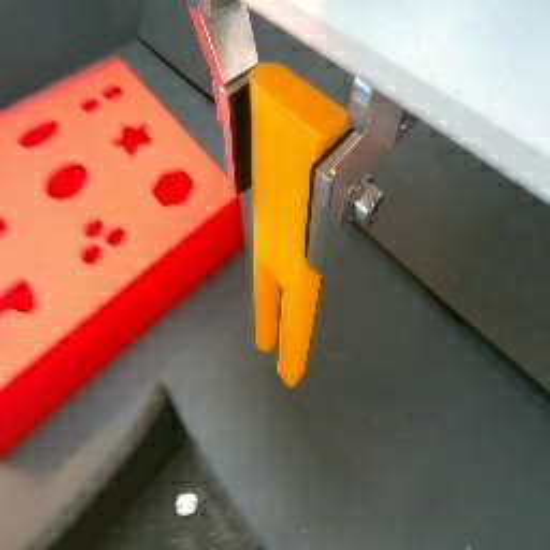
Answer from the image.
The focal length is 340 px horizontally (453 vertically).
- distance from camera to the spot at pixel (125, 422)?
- 24.9 centimeters
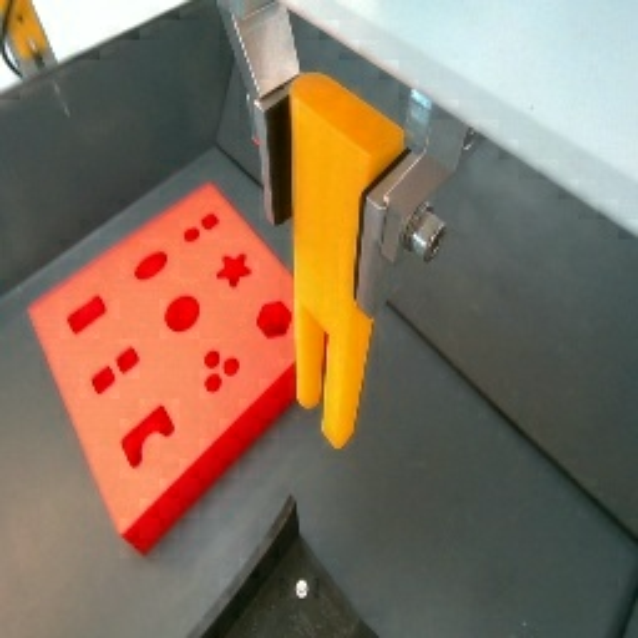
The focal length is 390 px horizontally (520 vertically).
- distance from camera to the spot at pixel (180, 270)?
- 42.7 centimeters
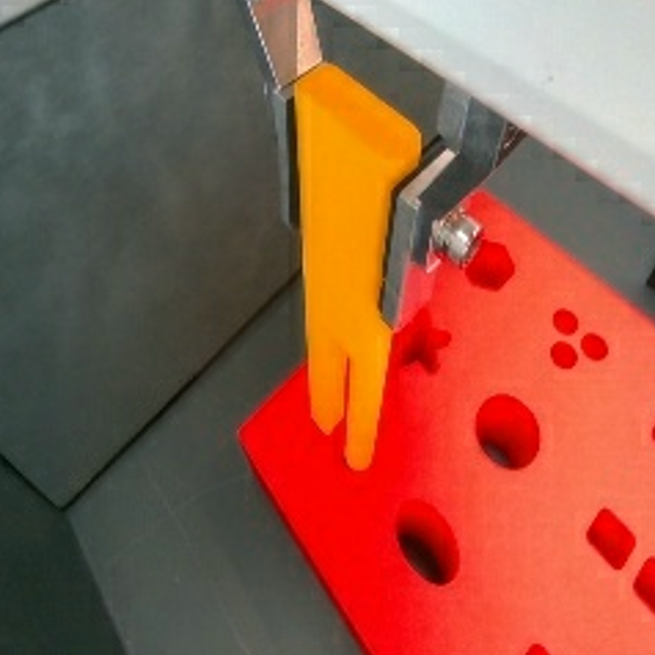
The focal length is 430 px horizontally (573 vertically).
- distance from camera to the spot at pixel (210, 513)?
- 28.9 centimeters
